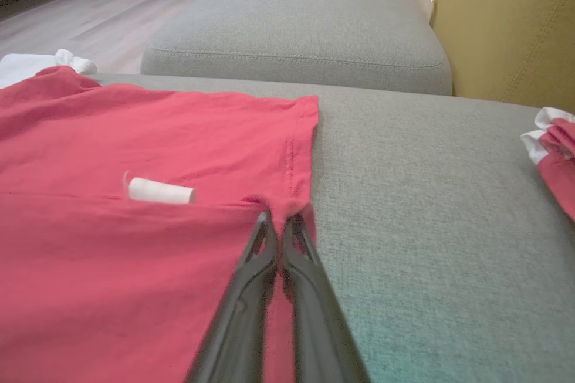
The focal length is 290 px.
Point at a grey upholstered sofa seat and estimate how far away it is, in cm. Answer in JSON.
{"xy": [303, 21], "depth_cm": 50.1}
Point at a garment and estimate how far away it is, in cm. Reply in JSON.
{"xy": [66, 276], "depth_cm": 12.7}
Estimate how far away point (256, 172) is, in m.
0.182
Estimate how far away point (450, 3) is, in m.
0.566
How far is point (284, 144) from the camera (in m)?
0.195
